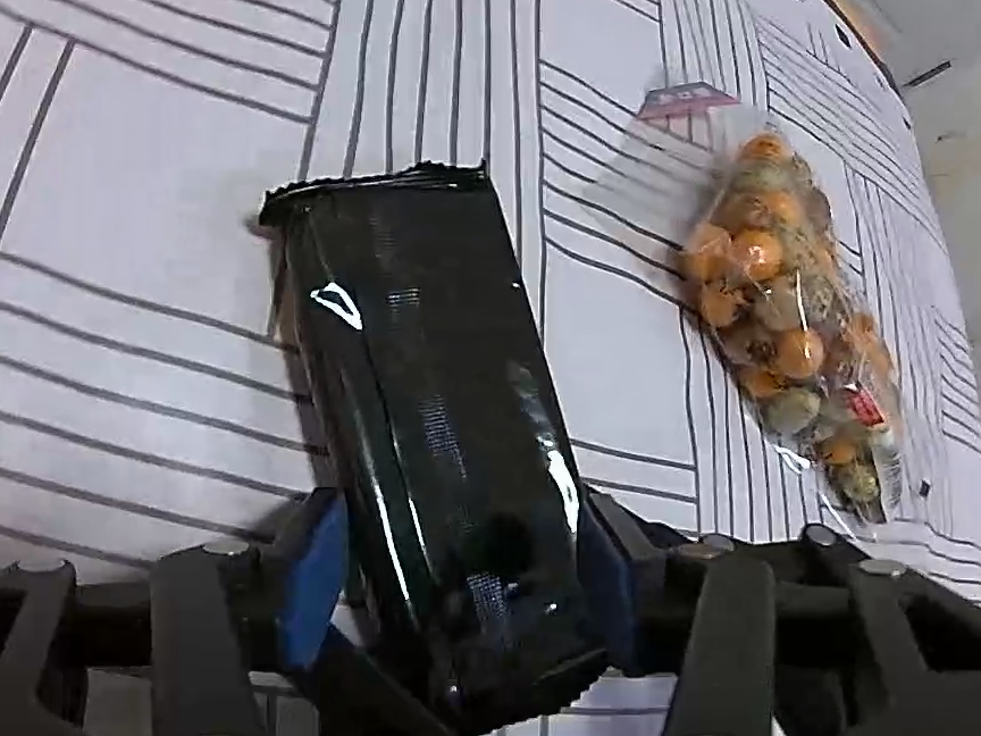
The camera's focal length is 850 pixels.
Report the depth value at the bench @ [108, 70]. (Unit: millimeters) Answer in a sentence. From the viewpoint of this photo, the bench @ [108, 70] is 167 mm away.
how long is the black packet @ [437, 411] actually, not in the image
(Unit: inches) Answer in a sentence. Measured along its longest side, the black packet @ [437, 411] is about 4.4 in.
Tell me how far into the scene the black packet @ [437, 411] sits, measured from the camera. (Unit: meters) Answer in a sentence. The camera sees the black packet @ [437, 411] at a depth of 0.158 m.
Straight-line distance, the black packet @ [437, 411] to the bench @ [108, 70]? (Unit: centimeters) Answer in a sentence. The distance from the black packet @ [437, 411] to the bench @ [108, 70] is 10.1 cm.
